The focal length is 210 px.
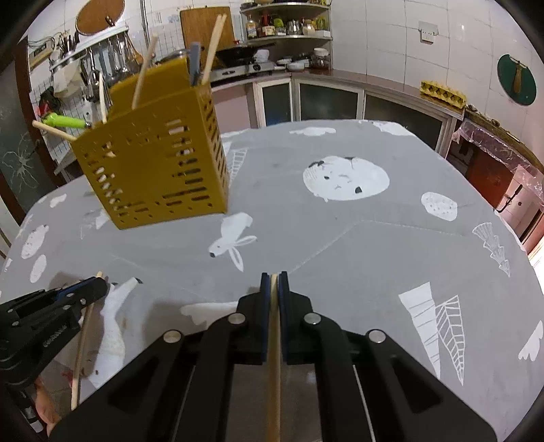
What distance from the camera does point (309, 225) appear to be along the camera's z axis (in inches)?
7.64

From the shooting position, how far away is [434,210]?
19.2cm

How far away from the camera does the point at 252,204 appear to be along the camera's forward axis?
8.68 inches

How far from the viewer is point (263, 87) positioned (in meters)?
1.124

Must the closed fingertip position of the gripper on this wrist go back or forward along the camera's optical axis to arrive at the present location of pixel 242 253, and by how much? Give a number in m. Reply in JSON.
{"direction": "forward", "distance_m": 0.049}

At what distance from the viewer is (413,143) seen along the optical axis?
0.311 meters

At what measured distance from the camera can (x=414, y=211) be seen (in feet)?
0.639

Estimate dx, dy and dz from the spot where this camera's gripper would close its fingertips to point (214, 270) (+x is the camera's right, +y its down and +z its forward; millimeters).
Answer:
(-51, 3, 39)

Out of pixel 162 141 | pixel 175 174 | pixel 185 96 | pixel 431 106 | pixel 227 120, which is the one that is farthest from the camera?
pixel 227 120

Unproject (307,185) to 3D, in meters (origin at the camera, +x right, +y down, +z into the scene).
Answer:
(0.039, -0.044, 0.235)

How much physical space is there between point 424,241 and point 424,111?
37.80 inches

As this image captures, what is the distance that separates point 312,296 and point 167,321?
11.5 centimetres

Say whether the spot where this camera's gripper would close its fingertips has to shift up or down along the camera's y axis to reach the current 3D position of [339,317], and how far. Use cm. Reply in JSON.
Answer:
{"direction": "down", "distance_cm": 3.0}

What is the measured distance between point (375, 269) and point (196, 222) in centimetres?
17.8

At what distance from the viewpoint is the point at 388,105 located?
2.820ft

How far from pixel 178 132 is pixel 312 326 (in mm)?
171

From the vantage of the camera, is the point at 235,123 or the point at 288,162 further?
the point at 235,123

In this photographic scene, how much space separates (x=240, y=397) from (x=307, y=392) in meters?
0.042

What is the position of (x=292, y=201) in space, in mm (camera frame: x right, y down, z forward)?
(21, -23, 218)

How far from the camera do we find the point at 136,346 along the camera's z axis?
0.389ft

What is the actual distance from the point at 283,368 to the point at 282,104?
4.907 ft

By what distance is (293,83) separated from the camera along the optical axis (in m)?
1.211

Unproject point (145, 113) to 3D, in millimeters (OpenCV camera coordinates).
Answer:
(-106, -92, 133)

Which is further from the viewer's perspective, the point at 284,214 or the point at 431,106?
the point at 431,106

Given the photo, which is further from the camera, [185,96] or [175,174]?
[175,174]

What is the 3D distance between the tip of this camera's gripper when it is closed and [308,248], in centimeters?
5.8

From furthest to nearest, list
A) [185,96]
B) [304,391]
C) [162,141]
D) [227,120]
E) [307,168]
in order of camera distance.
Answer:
[227,120] > [307,168] > [162,141] > [185,96] > [304,391]
